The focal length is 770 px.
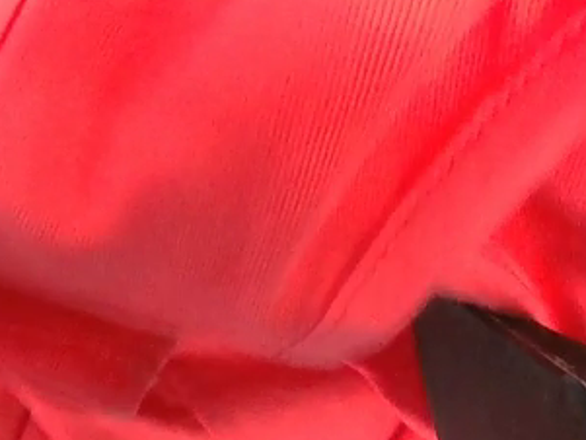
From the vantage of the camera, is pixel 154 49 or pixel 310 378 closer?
pixel 154 49

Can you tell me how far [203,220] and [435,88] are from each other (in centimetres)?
3.1

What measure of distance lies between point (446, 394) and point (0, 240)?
81mm

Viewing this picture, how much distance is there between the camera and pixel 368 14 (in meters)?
0.085

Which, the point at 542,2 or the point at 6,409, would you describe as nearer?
the point at 542,2

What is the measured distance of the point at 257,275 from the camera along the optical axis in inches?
3.70

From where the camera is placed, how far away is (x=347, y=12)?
0.278 feet

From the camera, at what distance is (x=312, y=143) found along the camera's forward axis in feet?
0.291

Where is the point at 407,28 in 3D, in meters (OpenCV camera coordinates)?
(0.012, -0.021, 0.085)

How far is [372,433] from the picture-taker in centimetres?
15.7

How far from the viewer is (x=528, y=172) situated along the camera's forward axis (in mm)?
93

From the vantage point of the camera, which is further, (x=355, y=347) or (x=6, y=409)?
(x=6, y=409)

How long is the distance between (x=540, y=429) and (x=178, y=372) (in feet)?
0.215

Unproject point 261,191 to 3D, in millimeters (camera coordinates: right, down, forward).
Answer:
(-4, -3, 91)

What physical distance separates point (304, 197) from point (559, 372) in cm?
3.8

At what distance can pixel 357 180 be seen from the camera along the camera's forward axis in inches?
3.56

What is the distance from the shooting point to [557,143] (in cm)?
9.2

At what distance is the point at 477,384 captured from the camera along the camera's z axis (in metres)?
0.122

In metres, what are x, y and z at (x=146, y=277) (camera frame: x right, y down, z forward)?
(-0.018, 0.007, 0.095)

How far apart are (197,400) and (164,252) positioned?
0.059 metres

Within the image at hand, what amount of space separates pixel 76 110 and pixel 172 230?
1.8 centimetres
